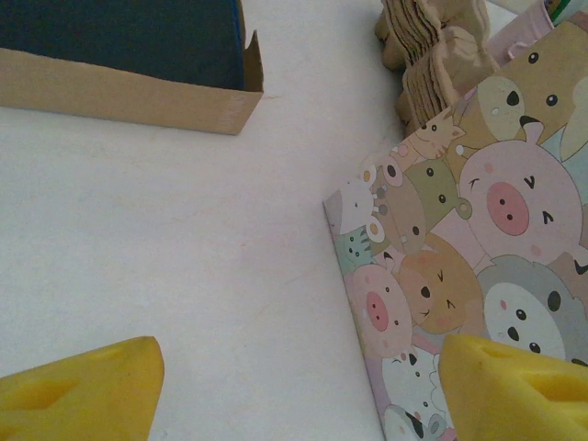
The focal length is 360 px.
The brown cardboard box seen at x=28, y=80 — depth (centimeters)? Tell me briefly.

20.8 centimeters from the camera.

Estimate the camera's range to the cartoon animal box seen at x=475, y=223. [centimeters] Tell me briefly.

Around 19.2 centimeters.

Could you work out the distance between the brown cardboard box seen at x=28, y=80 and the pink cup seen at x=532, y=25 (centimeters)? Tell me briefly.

Looks like 49.1 centimeters.

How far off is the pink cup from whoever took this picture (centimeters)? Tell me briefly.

Maybe 40.7 centimeters.

